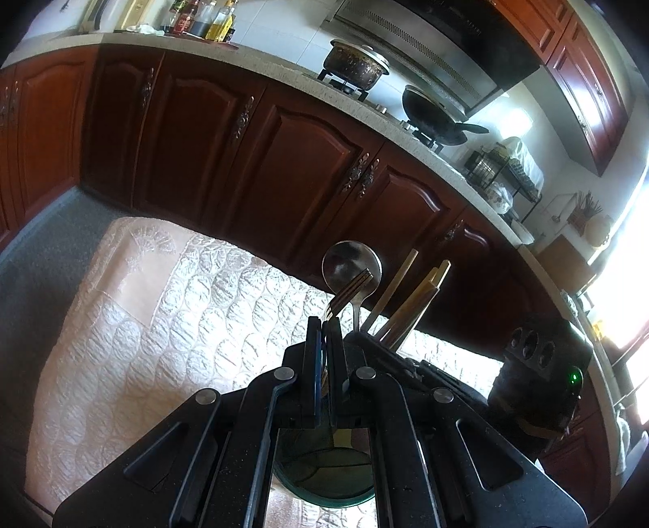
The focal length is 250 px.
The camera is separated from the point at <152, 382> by 7.4 in.
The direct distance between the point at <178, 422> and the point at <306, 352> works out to 2.1 in.
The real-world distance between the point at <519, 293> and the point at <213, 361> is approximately 44.9 in.
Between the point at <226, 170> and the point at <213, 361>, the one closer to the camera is the point at <213, 361>.
